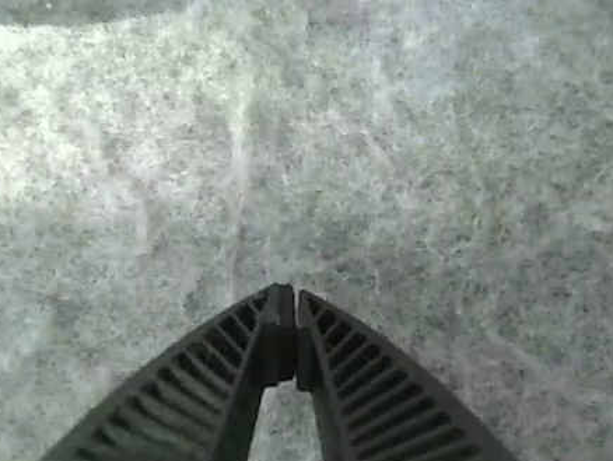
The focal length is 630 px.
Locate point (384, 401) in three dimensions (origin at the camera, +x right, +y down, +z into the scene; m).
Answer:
(0.012, 0.025, 0.095)

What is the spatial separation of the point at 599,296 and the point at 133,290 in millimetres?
101

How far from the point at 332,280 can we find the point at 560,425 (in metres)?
0.057

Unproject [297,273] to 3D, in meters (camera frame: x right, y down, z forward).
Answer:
(-0.002, 0.009, 0.139)

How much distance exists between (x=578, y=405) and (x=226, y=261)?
8.1 centimetres

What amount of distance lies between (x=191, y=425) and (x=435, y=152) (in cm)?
7.9

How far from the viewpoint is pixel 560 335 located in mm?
133

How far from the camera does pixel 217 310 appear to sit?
0.140 meters

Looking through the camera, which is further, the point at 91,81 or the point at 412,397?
the point at 91,81

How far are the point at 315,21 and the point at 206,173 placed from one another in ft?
0.139

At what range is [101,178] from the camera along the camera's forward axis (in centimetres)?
14.4

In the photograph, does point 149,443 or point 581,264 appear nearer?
point 149,443

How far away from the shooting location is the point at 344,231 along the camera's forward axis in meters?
0.139

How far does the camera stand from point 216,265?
0.462 ft

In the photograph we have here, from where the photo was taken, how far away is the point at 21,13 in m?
0.148

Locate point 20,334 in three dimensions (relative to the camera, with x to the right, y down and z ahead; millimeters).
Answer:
(-63, 23, 144)

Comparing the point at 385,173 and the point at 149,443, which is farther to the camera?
the point at 385,173

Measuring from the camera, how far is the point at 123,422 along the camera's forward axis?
0.092 metres

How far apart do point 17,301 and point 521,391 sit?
11.1 centimetres

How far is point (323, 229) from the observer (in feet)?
0.456

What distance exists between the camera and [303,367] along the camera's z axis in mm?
119
